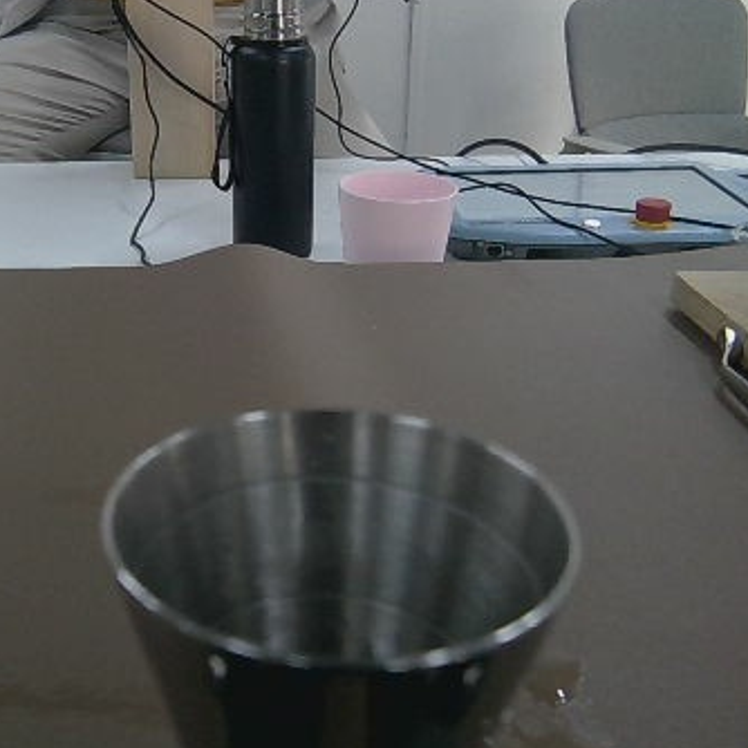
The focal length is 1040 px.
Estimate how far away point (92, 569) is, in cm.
32.2
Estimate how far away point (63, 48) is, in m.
1.48
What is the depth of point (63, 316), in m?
0.52
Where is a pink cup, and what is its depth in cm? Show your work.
Pixel: (395, 209)
Endpoints: (341, 216), (451, 216)
Size in pixels = 451 - 341 = 110 px
True size ≈ 6.8 cm
Distance = focal length * true size / size in pixels = 1040 * 6.8 / 110 = 64.3 cm
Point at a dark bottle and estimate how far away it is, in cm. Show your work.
Pixel: (269, 61)
Endpoints: (229, 123), (314, 123)
Size in pixels = 314 - 229 = 85 px
True size ≈ 7.1 cm
Distance = focal length * true size / size in pixels = 1040 * 7.1 / 85 = 86.9 cm
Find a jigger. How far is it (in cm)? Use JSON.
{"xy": [346, 578], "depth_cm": 21.7}
